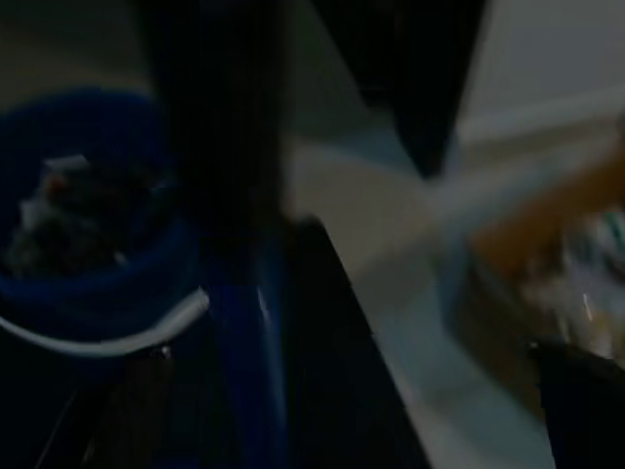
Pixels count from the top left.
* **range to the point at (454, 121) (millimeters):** 798
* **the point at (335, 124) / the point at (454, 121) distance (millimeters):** 187
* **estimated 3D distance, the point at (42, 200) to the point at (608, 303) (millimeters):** 609
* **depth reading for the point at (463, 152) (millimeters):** 839
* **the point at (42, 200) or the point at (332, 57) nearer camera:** point at (42, 200)
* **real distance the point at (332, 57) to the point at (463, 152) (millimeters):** 285
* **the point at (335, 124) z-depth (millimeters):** 912
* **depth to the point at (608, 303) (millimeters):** 674
